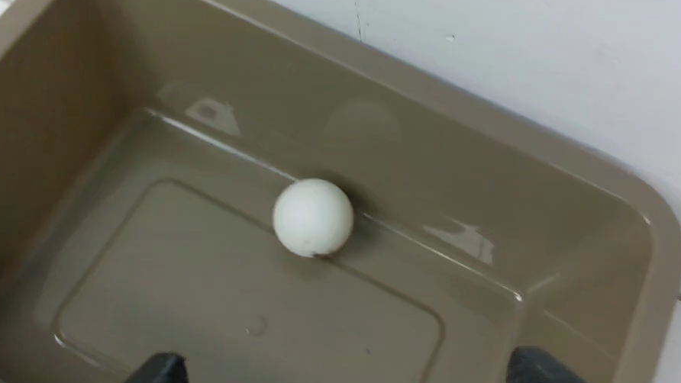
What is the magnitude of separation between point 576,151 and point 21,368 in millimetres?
273

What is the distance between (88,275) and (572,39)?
0.251m

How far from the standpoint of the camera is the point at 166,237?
1.183 feet

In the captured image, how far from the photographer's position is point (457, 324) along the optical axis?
0.360 metres

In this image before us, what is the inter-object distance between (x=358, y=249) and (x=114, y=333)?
13.2 cm

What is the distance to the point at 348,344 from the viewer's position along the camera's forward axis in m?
0.347

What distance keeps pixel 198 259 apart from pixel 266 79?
0.099m

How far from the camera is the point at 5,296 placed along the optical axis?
33.7 centimetres

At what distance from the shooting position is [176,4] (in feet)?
1.058

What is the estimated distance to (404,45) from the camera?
0.320 metres

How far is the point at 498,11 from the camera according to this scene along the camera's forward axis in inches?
11.09

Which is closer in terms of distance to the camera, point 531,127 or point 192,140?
point 531,127

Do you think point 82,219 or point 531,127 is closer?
point 531,127

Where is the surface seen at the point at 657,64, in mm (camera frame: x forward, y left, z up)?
(271, -121, 48)

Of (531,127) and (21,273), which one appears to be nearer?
(531,127)

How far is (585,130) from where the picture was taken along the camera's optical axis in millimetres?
315

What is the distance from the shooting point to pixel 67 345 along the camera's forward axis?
329 mm

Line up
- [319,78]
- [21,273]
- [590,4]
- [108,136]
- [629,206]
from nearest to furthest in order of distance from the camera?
[590,4]
[629,206]
[319,78]
[21,273]
[108,136]

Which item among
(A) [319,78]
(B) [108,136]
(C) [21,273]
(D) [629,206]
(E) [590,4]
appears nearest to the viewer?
(E) [590,4]

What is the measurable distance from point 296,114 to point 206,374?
0.136 metres

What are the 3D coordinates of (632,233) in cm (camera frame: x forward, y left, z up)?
(30.1, -12.6, -1.8)

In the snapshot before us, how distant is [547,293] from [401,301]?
0.074 metres

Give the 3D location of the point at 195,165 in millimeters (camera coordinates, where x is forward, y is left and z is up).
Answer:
(381, 80, 15)
